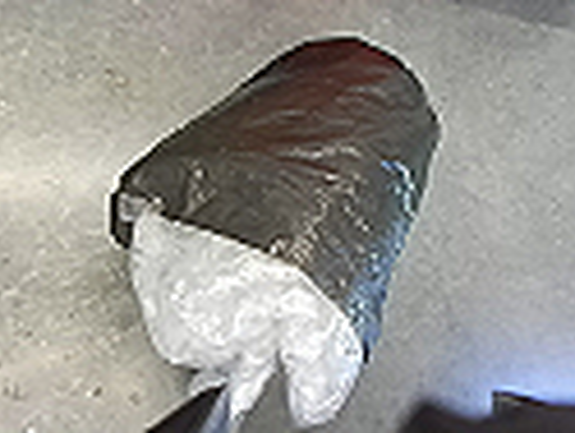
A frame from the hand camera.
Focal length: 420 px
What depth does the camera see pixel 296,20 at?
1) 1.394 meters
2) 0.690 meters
2
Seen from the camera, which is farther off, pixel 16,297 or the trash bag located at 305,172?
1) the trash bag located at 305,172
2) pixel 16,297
2
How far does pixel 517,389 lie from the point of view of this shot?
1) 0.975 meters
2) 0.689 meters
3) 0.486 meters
2
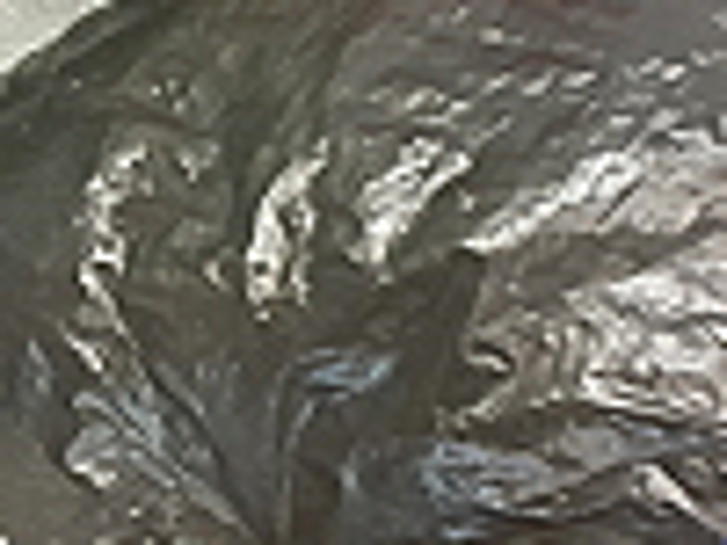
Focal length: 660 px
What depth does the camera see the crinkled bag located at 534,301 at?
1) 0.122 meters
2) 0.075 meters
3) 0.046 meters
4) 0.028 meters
1
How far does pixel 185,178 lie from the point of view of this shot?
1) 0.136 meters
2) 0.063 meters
1
